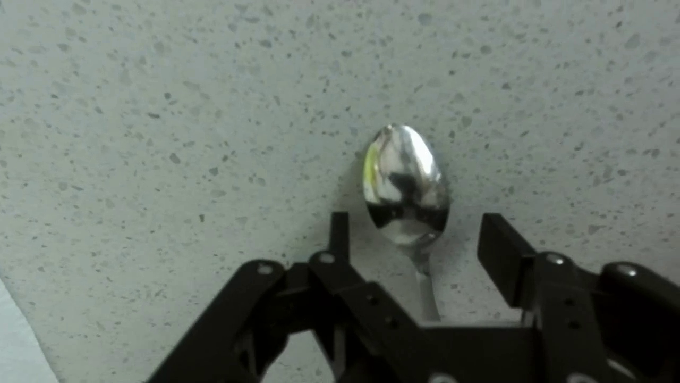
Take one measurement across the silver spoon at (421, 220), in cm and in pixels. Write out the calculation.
Physical size: about 2.9 cm
Edge pixels: (380, 230), (448, 215)
Apparent size = sqrt((448 - 380)^2 + (230 - 215)^2) = 70 px
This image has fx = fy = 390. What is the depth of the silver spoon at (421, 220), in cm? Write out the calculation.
Depth = focal length * physical size / apparent size = 390 * 2.9 / 70 = 16.2 cm
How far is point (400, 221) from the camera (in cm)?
15.9
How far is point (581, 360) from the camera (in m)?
0.074
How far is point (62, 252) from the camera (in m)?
0.173
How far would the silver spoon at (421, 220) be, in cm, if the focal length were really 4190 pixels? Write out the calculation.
Depth = focal length * physical size / apparent size = 4190 * 2.9 / 70 = 173.6 cm
